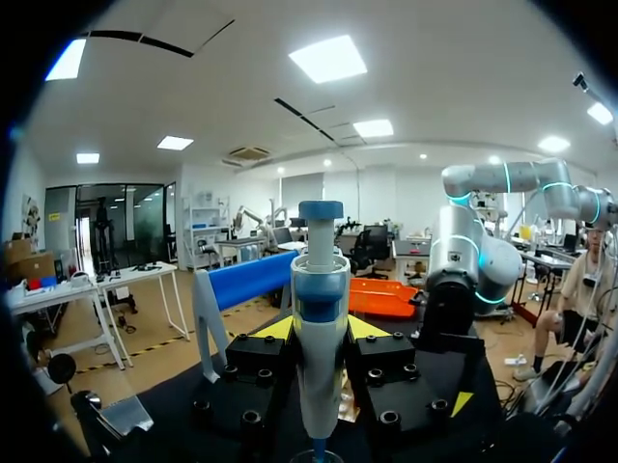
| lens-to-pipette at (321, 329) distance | 0.1 metres |
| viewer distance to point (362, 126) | 2.8 metres |
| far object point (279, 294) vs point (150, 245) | point (150, 245) |
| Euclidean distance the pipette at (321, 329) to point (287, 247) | 2.4 metres |
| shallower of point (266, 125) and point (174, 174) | point (266, 125) |
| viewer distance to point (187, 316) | 2.0 metres |
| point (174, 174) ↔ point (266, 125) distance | 3.1 metres |
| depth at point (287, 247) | 2.4 metres |
